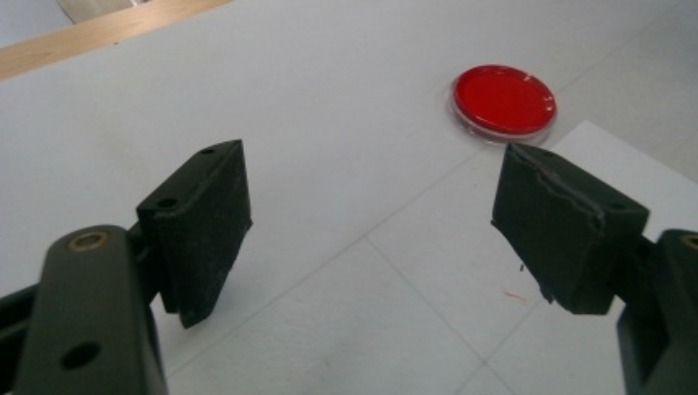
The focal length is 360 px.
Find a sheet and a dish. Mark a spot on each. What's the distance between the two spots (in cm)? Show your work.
Sheet: pixel (641, 178), depth ≈ 24.6 cm
Dish: pixel (504, 101), depth ≈ 26.9 cm
Gap in the image plane ≈ 10.4 cm
Depth gap = 26.9 − 24.6 = 2.3 cm
Total distance = √(gap in the image plane² + depth gap²) = √(10.4² + 2.3²) = 10.7 cm
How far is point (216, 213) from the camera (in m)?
0.087
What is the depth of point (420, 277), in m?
0.201
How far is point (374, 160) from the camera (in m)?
0.249
